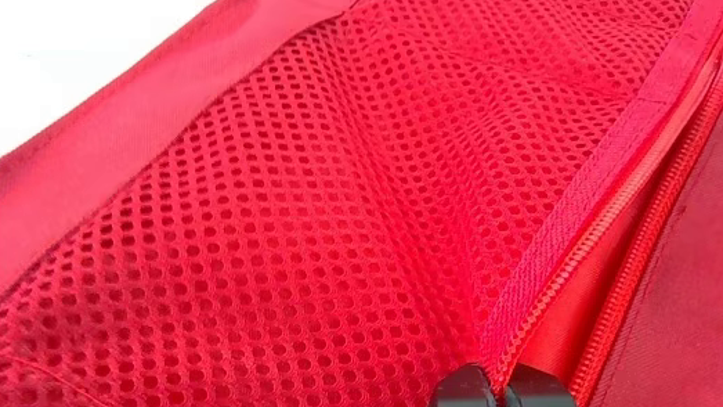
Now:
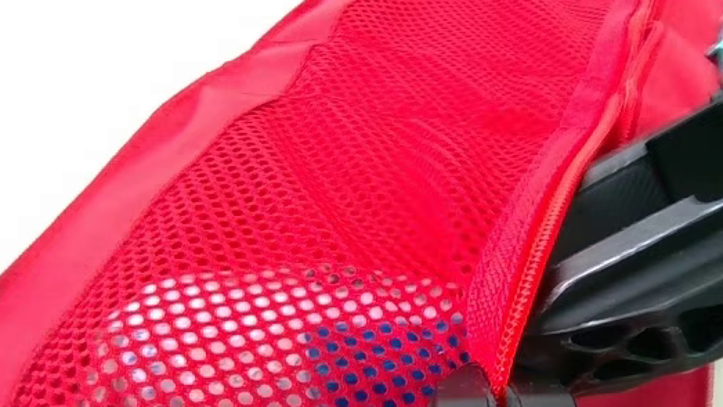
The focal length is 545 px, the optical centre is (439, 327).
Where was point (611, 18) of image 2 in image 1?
out of view
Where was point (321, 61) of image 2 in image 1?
out of view
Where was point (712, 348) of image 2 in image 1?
moved
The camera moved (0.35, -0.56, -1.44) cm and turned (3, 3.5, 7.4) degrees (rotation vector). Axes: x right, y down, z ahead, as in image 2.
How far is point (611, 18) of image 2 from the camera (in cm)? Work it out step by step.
Match in image 1: out of view, so can't triangulate
Estimated depth: about 20.2 cm
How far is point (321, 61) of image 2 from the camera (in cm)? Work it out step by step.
Match in image 1: out of view, so can't triangulate
Estimated depth: about 18.5 cm
